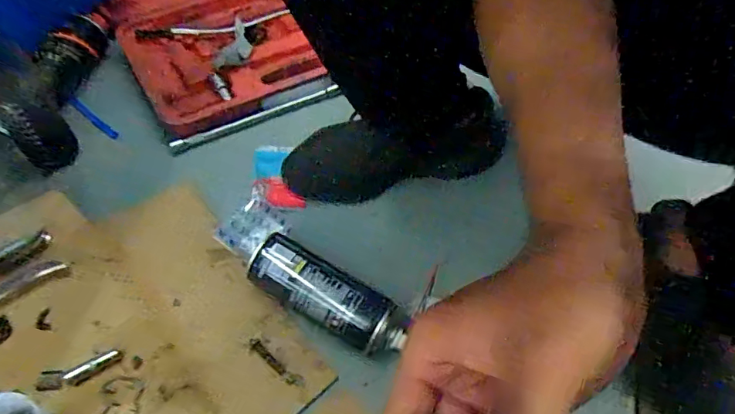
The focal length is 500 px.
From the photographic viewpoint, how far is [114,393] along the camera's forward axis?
1.617 feet

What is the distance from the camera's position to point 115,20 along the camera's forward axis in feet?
2.570

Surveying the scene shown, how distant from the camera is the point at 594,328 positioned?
0.656 feet

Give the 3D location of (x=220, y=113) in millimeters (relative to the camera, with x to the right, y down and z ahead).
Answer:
(-208, -133, 708)

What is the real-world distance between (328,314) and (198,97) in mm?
394

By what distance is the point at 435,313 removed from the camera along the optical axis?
238 millimetres

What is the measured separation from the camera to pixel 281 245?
1.790 feet

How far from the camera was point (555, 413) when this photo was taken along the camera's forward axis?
0.192m

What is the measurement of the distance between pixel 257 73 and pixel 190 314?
38.6cm

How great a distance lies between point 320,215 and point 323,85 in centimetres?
24.0

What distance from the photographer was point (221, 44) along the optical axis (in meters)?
0.795

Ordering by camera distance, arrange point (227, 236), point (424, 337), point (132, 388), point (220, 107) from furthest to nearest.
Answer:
point (220, 107), point (227, 236), point (132, 388), point (424, 337)

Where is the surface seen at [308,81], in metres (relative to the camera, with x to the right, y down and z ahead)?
(-0.089, -0.189, 0.757)

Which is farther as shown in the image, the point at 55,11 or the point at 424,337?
the point at 55,11

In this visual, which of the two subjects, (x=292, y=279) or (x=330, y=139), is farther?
(x=330, y=139)

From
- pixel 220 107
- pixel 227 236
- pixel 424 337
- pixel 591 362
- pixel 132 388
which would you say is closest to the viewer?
pixel 591 362

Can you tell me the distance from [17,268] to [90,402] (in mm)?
161

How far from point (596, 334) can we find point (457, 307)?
0.061 metres

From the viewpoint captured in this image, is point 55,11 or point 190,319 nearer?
point 190,319

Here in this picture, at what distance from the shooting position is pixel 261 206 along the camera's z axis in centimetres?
62.6

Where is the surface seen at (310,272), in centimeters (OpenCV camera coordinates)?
(-6.0, 6.9, 52.7)

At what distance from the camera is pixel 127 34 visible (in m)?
0.761

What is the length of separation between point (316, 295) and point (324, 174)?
16.7cm
